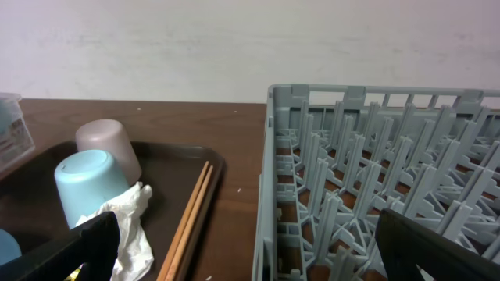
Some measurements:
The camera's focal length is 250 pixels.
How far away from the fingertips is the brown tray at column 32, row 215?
13.6 in
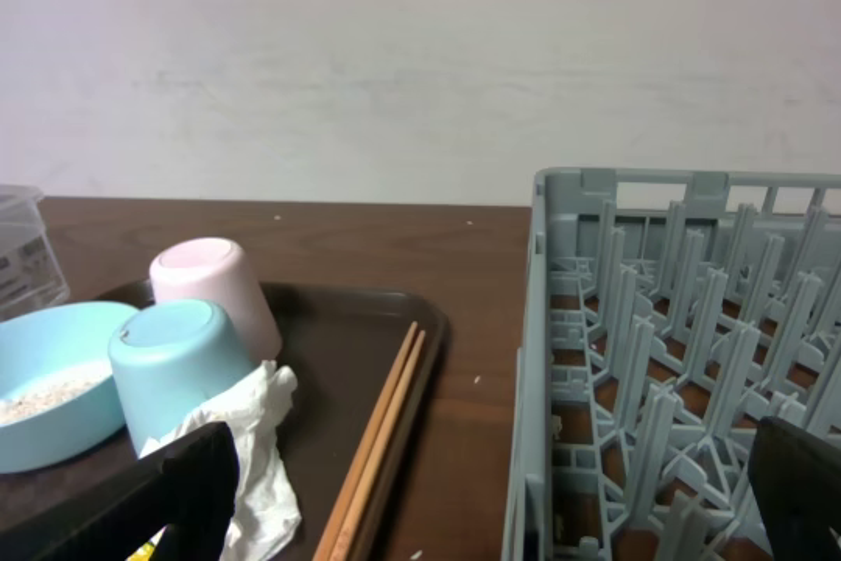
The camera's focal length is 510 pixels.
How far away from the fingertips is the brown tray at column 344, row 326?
13.0 in
